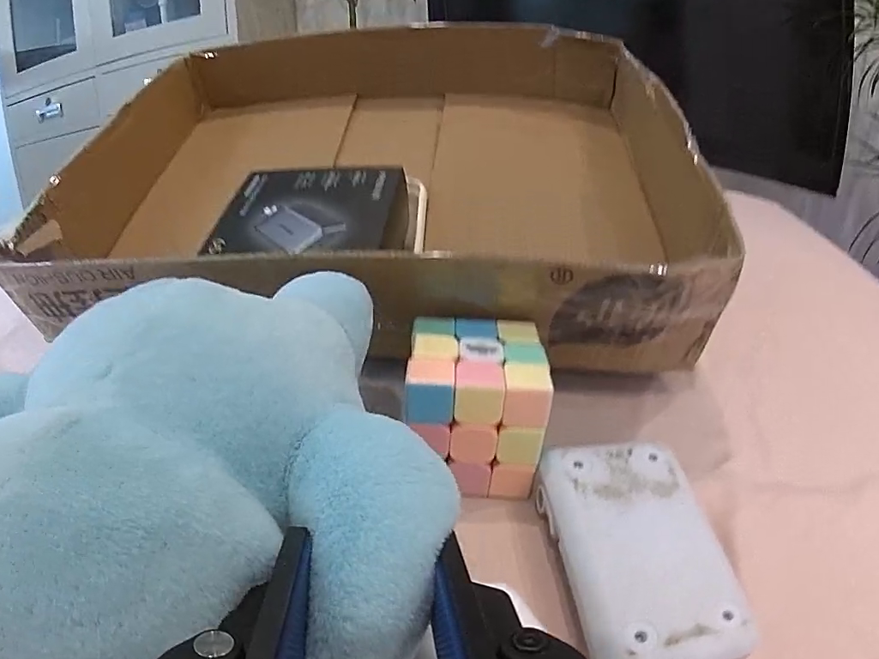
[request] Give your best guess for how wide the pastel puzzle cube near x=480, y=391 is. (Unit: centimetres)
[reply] roughly 6 centimetres
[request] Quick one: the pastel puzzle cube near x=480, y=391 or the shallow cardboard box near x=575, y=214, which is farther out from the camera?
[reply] the shallow cardboard box
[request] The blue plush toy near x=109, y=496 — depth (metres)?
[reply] roughly 0.10 metres
